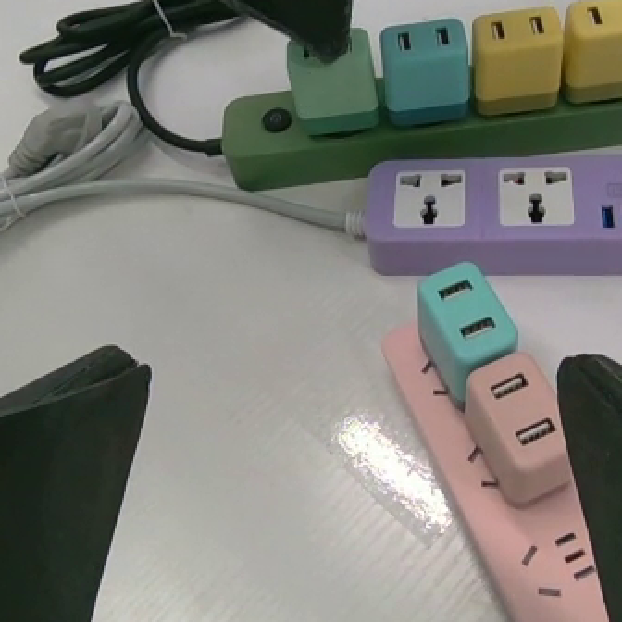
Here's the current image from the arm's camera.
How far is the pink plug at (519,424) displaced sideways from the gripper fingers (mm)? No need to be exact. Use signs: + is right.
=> 54
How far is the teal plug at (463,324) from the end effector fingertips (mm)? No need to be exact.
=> 117
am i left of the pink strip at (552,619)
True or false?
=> true
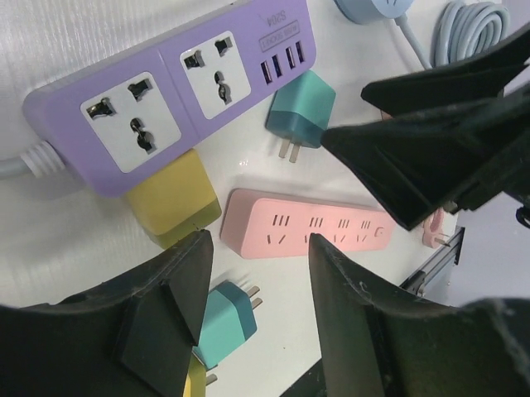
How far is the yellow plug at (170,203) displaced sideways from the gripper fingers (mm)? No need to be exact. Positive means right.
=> -47
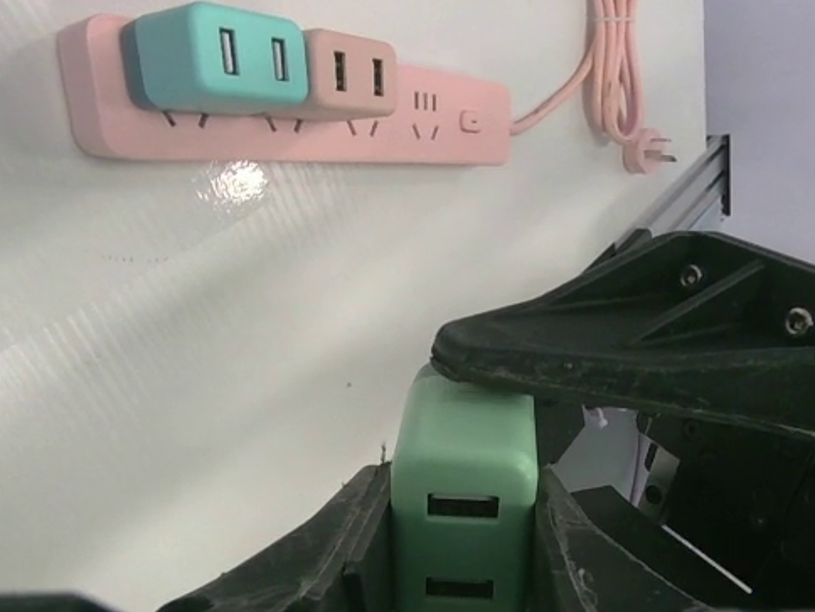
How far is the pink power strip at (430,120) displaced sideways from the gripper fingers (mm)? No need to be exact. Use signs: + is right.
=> -27
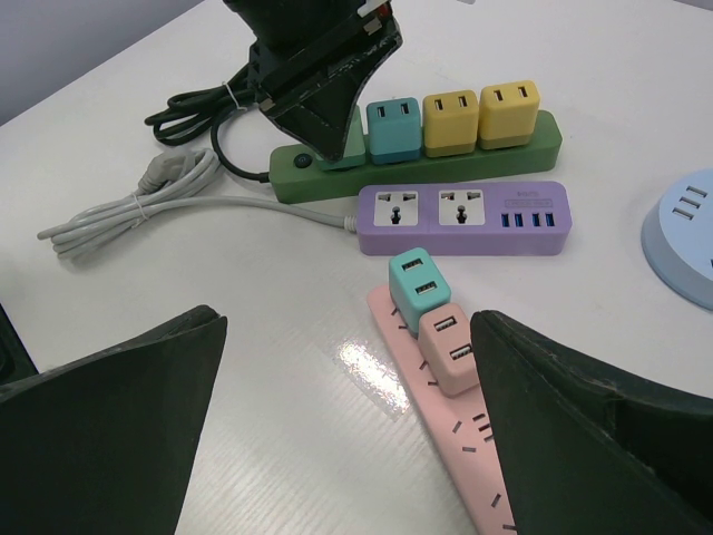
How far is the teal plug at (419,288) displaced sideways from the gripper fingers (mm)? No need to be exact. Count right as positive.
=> 40
